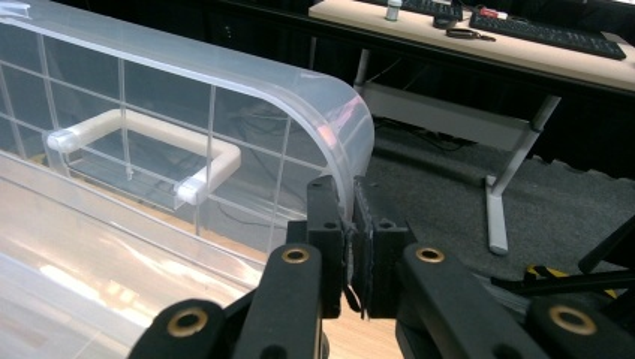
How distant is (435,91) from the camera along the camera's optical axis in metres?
1.666

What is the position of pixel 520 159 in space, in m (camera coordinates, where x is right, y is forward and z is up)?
(0.880, 1.399, 0.087)

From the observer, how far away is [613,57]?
959 millimetres

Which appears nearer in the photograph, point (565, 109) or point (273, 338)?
point (273, 338)

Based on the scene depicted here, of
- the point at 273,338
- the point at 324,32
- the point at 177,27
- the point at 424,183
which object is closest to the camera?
the point at 273,338

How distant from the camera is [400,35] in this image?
2.853 feet

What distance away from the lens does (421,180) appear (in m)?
1.612

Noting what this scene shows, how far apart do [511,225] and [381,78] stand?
3.028 feet

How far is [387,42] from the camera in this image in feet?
2.763

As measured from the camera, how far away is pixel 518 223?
144.2 centimetres

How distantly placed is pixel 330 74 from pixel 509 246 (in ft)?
4.233

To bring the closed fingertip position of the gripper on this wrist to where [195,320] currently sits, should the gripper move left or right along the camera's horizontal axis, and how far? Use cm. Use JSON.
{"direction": "left", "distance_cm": 3.1}

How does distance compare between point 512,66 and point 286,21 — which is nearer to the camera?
point 512,66

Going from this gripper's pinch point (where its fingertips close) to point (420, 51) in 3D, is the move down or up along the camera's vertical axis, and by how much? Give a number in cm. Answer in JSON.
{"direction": "up", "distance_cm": 33.5}

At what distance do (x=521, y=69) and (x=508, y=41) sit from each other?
252 millimetres

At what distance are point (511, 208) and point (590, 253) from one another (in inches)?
18.46

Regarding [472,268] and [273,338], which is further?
[472,268]

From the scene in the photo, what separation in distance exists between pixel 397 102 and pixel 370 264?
4.916 feet

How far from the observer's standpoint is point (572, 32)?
1.111 metres

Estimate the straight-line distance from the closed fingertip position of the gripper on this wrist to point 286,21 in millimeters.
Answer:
922

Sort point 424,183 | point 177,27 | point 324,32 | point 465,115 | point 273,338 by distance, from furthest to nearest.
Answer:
1. point 424,183
2. point 465,115
3. point 177,27
4. point 324,32
5. point 273,338

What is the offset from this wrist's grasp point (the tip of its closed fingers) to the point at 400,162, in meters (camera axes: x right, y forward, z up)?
(0.431, 1.599, 0.097)

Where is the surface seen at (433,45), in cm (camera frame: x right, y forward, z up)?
(30.2, 83.9, 34.7)

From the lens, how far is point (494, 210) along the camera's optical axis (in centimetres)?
144.5

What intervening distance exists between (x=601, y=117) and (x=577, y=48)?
0.897 metres

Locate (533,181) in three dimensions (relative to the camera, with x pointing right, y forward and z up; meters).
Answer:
(1.137, 1.694, -0.012)

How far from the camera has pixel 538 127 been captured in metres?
1.307
